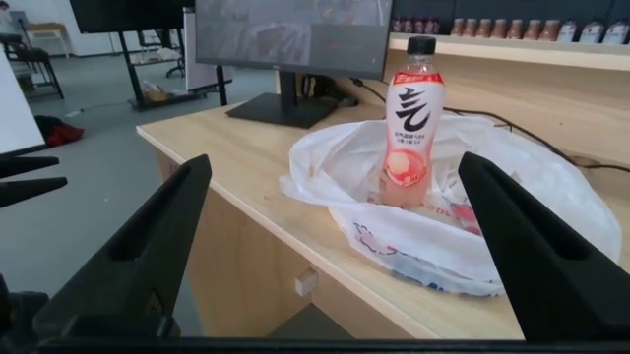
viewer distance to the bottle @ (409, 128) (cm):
37.2
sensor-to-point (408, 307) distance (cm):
29.5
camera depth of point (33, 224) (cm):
201.4
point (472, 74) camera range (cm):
61.8
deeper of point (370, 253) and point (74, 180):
point (74, 180)
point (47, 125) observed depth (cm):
305.0
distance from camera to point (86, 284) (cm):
6.6
